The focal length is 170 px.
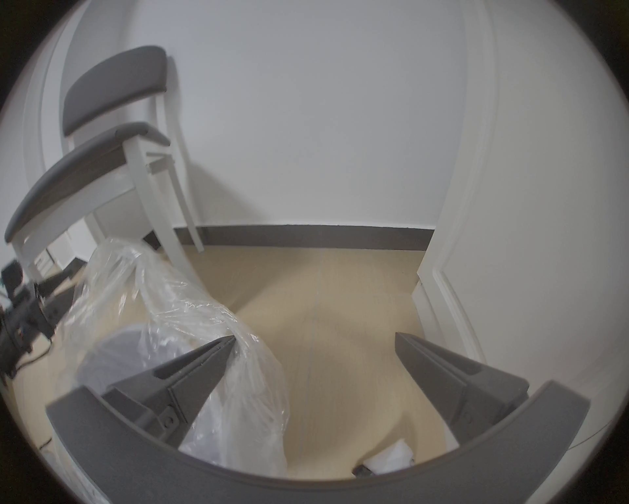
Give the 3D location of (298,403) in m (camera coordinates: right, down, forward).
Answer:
(-0.029, 0.279, 0.248)

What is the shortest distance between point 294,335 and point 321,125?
1.705 ft

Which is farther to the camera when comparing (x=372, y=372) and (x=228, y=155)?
(x=228, y=155)

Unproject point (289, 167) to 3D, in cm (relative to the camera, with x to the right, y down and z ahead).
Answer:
(-7.2, -24.2, 45.4)

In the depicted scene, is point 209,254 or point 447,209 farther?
point 209,254

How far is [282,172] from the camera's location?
18.30 inches

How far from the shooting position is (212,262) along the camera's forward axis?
567 millimetres

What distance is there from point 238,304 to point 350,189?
457 millimetres

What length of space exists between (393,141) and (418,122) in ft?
0.30

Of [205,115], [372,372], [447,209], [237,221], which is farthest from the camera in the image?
[237,221]

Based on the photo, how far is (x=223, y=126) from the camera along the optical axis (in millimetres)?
384

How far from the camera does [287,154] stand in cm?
43.2

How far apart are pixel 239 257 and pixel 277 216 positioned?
20.4cm

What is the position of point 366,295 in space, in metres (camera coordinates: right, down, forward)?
(0.140, 0.117, 0.441)

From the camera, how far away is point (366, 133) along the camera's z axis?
380mm

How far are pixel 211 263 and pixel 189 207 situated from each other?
9.33 inches

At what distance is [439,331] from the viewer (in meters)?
0.27

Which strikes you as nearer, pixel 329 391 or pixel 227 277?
pixel 329 391

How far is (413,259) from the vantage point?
543 millimetres

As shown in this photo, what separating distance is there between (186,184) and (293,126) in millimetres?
428

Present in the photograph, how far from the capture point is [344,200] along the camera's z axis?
0.50 metres

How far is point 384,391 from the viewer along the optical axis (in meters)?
0.25

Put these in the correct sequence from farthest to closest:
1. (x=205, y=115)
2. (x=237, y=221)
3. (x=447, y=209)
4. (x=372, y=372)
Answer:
(x=237, y=221) → (x=205, y=115) → (x=372, y=372) → (x=447, y=209)
